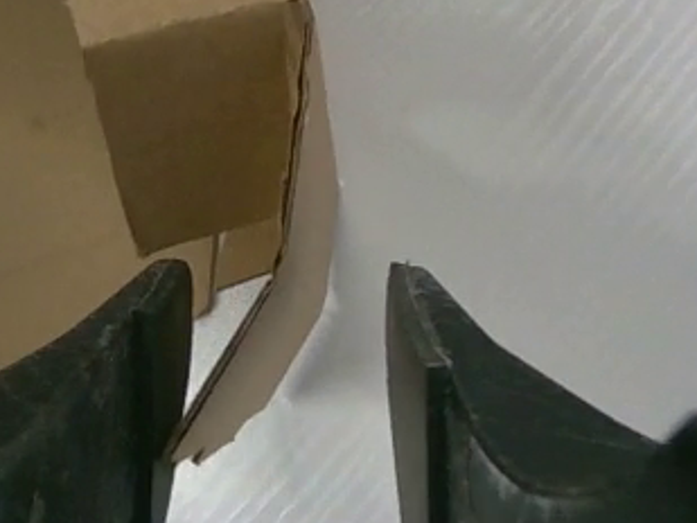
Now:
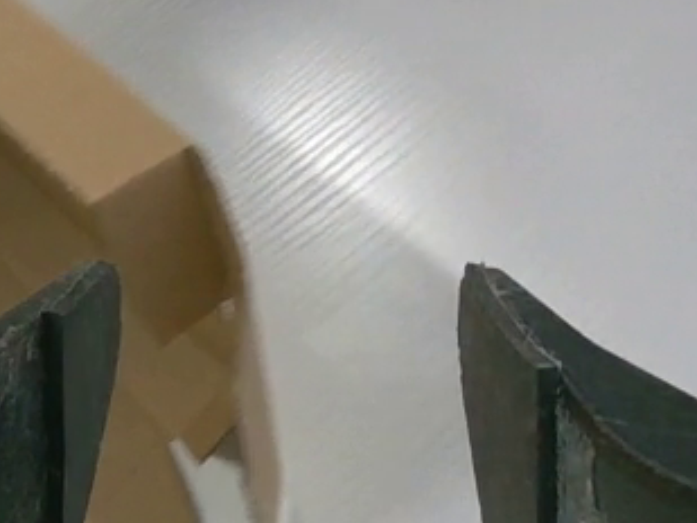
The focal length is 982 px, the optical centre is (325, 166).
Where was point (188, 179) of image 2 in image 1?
moved
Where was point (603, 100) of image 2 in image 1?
out of view
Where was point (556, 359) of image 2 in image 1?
on the gripper
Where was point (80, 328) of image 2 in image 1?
on the gripper
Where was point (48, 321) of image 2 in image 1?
on the gripper
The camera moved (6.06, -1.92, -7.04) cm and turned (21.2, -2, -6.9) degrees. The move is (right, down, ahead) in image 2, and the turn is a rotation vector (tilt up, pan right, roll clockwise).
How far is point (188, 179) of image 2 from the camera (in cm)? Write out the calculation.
Same point in image 1: it moved, so can't triangulate
Depth by eye ≈ 22.9 cm
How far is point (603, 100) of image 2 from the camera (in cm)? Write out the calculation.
Same point in image 1: out of view, so can't triangulate
Depth by eye ≈ 37.0 cm
